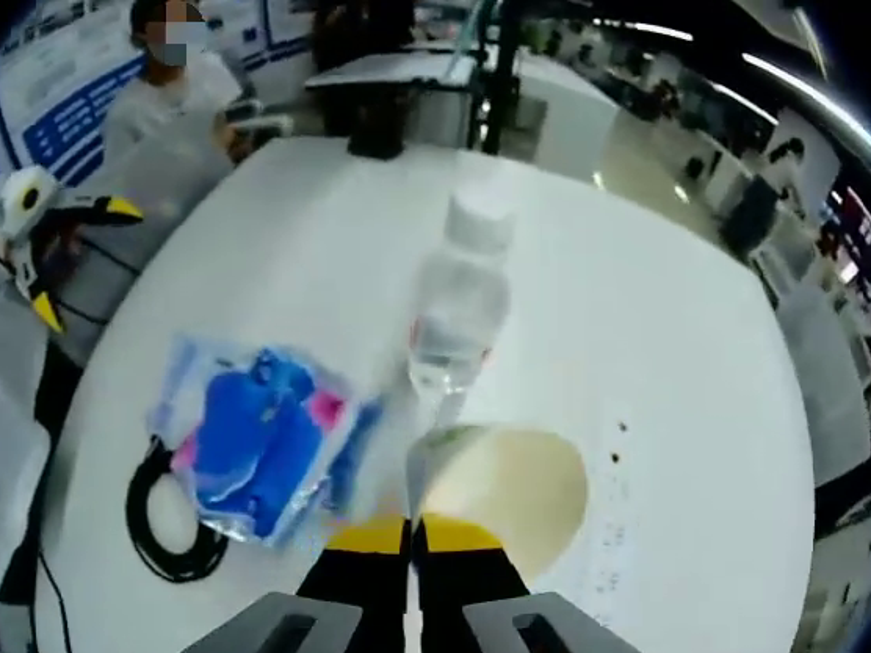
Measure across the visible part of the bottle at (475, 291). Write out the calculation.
Real size ≈ 5.0 cm
Endpoints: (418, 283), (508, 297)
Apparent size = √((508 - 418)² + (297 - 283)²) = 91 px
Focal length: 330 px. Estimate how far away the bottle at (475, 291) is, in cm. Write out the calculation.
Distance = focal length · real size / apparent size = 330 · 5.0 / 91 = 18.1 cm
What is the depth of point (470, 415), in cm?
27.1
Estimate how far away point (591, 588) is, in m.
0.198
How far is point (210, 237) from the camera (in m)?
0.375
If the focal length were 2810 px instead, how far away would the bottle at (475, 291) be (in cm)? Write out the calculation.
Distance = focal length · real size / apparent size = 2810 · 5.0 / 91 = 154.4 cm
